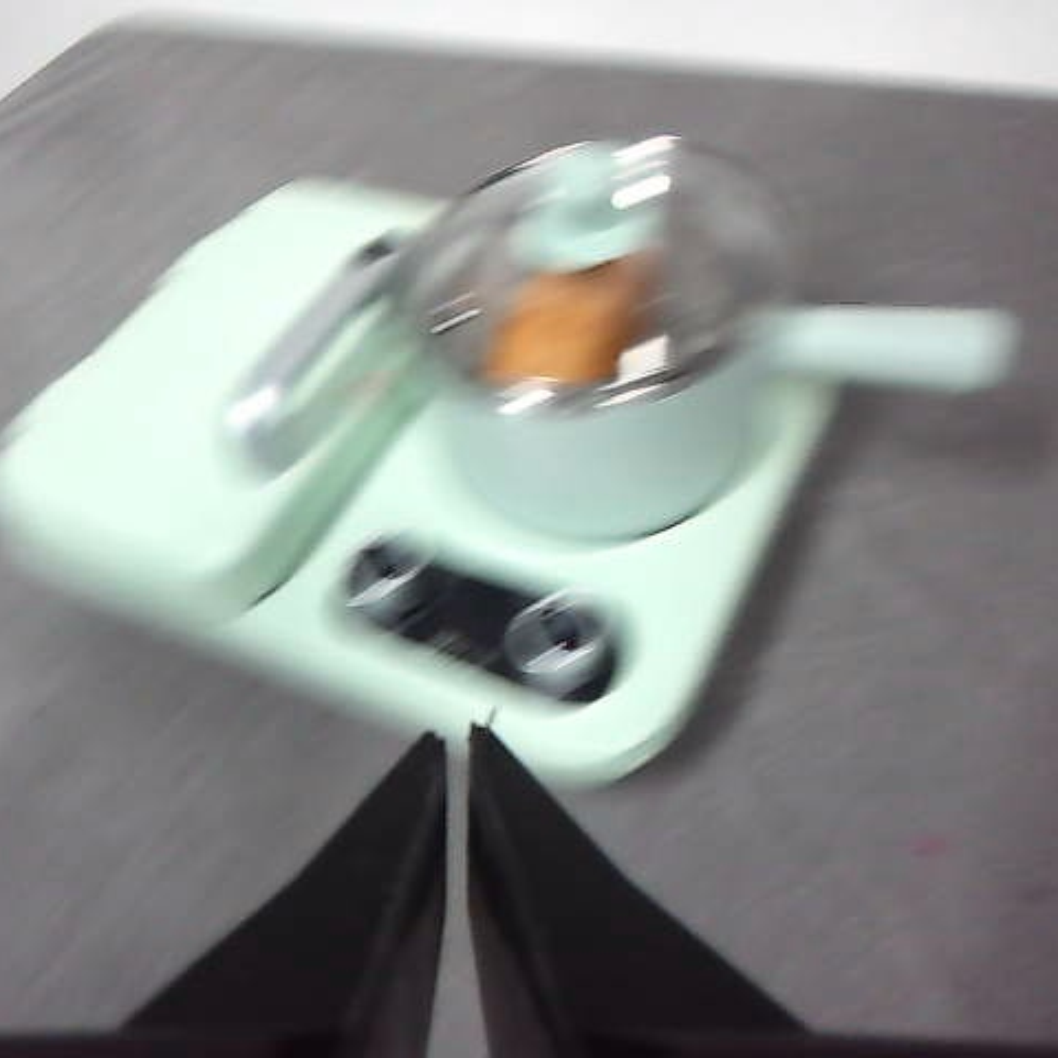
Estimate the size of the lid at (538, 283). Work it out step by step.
Actual size ≈ 15.3 cm
Edges: (403, 305), (782, 244)
Size in pixels = √((782 - 403)² + (305 - 244)²) = 384 px
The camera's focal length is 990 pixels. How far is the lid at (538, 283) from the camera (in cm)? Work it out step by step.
Distance = focal length · actual size / size in pixels = 990 · 15.3 / 384 = 39.4 cm
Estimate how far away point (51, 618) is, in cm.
53.2
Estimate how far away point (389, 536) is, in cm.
42.8
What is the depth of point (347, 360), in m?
0.467
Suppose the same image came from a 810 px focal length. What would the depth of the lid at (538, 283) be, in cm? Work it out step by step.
Distance = focal length · actual size / size in pixels = 810 · 15.3 / 384 = 32.3 cm
